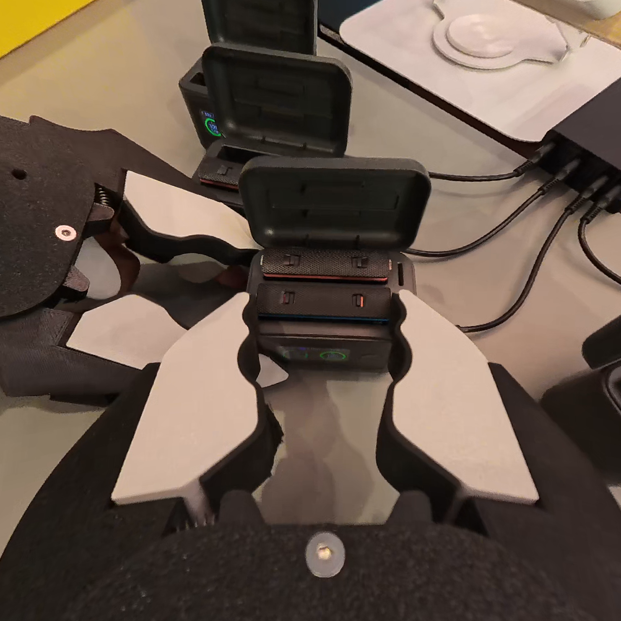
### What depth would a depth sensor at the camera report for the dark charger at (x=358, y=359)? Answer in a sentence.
In camera coordinates, the dark charger at (x=358, y=359) has a depth of 16 centimetres.

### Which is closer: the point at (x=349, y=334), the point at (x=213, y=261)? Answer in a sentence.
From the camera's viewpoint, the closer of the point at (x=349, y=334) and the point at (x=213, y=261) is the point at (x=349, y=334).

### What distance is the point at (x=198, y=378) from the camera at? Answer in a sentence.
The point at (x=198, y=378) has a depth from the camera of 9 centimetres.

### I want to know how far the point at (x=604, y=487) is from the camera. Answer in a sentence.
In this image, the depth of the point at (x=604, y=487) is roughly 6 centimetres.

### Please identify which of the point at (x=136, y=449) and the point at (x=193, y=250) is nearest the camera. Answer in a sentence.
Weighing the point at (x=136, y=449) against the point at (x=193, y=250) for camera distance, the nearer is the point at (x=136, y=449).

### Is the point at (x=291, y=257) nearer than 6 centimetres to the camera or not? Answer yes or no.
no

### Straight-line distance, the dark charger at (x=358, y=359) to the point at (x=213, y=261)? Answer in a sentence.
As the crow flies, the dark charger at (x=358, y=359) to the point at (x=213, y=261) is 11 centimetres.

